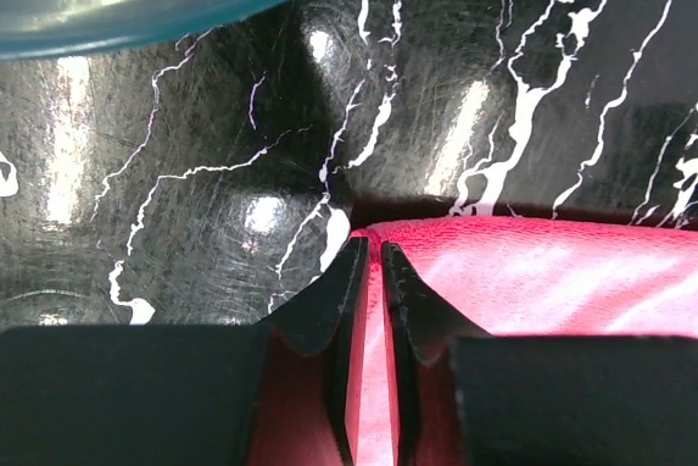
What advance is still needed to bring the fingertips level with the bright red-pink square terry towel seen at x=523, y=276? roughly 1.9 centimeters
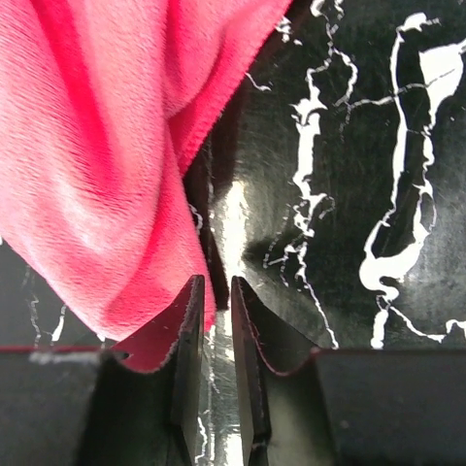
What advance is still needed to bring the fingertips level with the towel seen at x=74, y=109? roughly 3.1 centimeters
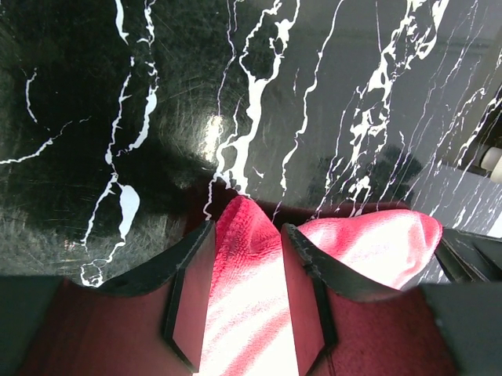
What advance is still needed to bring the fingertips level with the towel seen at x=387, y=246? roughly 6.0 centimeters
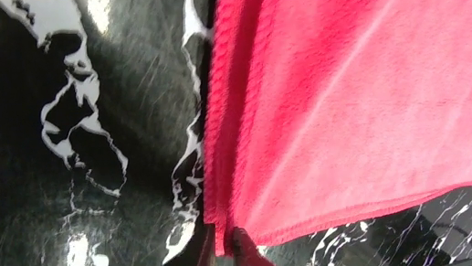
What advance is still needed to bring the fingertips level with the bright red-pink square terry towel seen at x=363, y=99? roughly 5.2 centimeters
